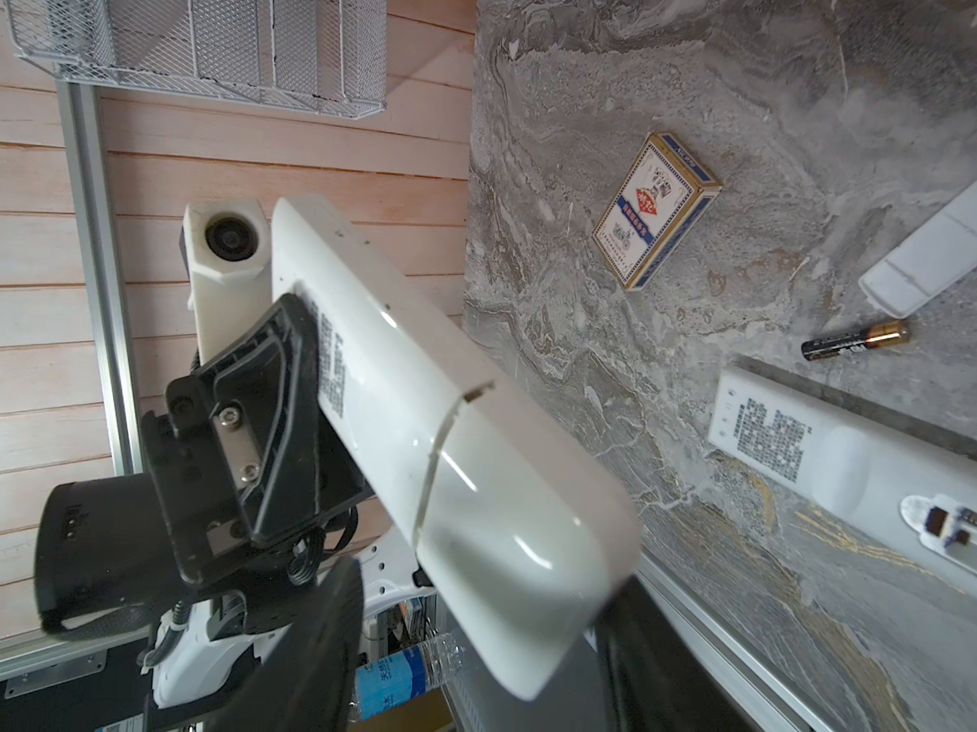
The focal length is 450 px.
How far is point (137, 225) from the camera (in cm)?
52.6
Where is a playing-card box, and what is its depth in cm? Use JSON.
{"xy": [656, 209], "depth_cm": 31.0}
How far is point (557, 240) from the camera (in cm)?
44.3
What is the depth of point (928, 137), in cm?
19.9
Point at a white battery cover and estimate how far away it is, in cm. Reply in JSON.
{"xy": [951, 244], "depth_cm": 19.2}
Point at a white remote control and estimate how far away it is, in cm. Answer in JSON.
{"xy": [864, 471], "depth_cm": 21.1}
